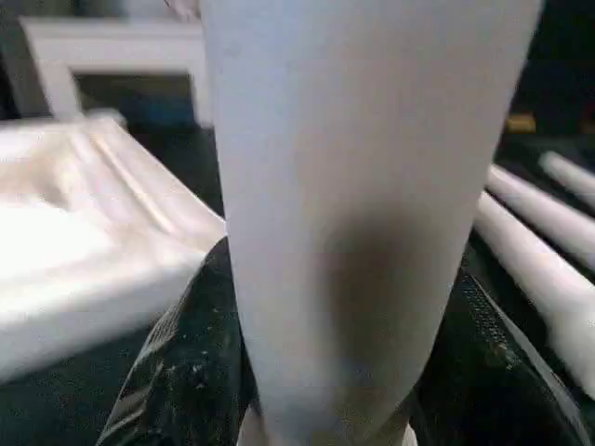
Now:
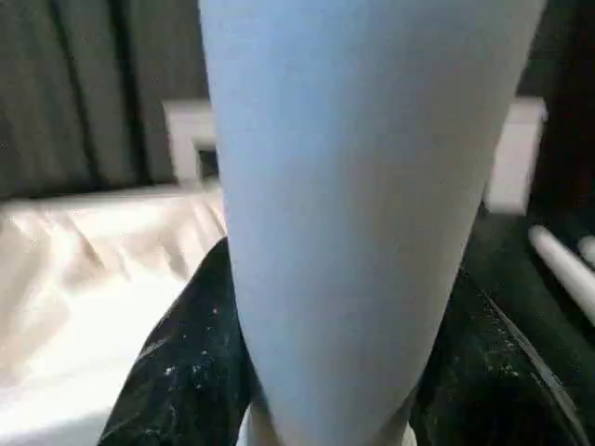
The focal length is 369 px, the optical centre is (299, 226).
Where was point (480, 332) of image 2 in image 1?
on the gripper
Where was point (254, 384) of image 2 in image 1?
on the gripper
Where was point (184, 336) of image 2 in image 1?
on the gripper
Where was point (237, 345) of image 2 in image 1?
on the gripper
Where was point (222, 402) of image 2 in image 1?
on the gripper
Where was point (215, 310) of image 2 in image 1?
on the gripper
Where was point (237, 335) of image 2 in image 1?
on the gripper
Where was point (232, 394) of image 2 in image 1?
on the gripper
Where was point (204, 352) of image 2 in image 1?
on the gripper
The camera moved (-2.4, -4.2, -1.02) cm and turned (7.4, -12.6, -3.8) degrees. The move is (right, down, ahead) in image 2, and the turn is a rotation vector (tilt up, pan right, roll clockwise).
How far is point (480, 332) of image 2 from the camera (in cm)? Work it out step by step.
Same point in image 1: it moves with the camera, so can't triangulate
Depth by eye ≈ 6.6 cm
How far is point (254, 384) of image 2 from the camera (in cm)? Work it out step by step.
Same point in image 1: it moves with the camera, so can't triangulate
Depth by eye ≈ 7.5 cm
